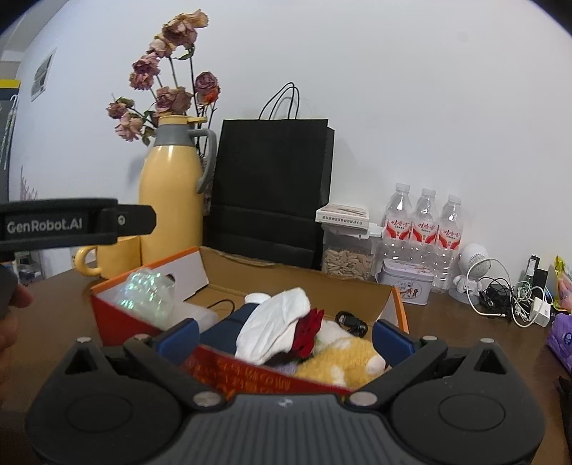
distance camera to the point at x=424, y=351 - 7.7 cm.
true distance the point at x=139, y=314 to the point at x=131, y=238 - 28.5 cm.
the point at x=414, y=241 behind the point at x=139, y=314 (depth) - 31.4 cm.
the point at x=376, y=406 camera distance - 5.3 cm.
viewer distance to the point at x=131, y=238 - 43.8 cm.
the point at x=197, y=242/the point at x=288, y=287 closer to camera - The point at x=288, y=287.
